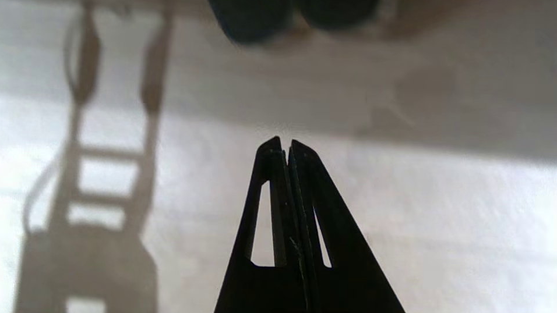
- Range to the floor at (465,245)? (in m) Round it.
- roughly 0.48 m
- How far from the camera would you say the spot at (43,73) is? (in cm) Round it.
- roughly 45 cm
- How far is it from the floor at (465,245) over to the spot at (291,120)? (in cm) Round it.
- roughly 27 cm
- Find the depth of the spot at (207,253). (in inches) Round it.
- roughly 19 in
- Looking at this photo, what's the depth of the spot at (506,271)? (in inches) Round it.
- roughly 19 in
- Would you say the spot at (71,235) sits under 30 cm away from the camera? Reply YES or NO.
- NO
